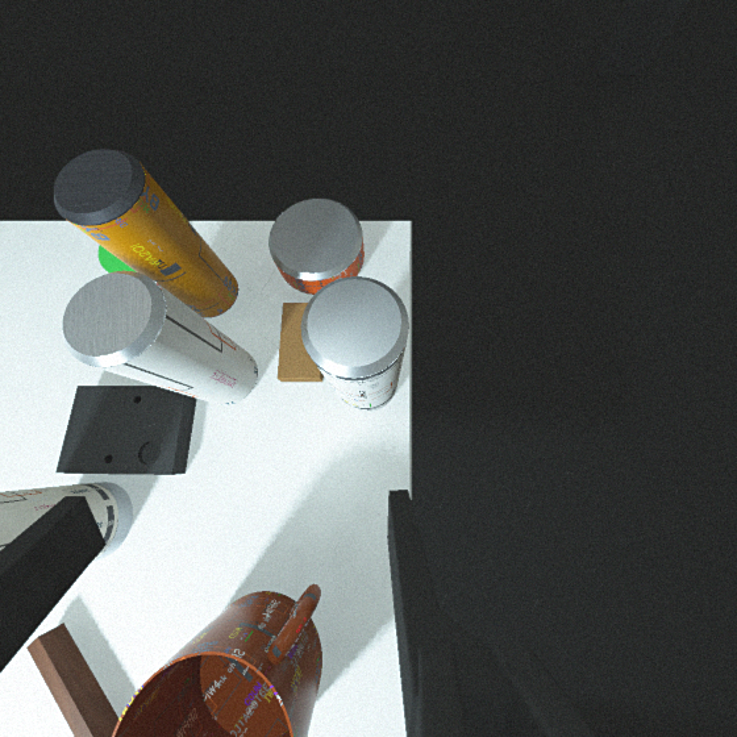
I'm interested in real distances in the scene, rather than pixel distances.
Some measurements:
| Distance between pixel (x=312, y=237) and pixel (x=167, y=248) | 0.11 m |
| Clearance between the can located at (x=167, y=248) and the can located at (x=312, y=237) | 0.04 m |
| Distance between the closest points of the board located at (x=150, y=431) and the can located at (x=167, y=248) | 0.07 m |
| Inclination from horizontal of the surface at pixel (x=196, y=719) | 88 deg |
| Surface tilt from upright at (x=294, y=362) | 90 deg |
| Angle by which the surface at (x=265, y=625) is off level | 88 deg |
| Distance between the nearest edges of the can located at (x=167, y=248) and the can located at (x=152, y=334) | 0.03 m |
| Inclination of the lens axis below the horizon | 75 deg |
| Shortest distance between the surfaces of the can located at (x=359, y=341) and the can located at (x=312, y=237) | 0.06 m |
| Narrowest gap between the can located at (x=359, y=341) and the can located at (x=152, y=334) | 0.07 m |
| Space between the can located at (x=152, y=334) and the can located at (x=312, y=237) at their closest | 0.07 m |
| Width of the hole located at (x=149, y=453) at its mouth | 0.02 m |
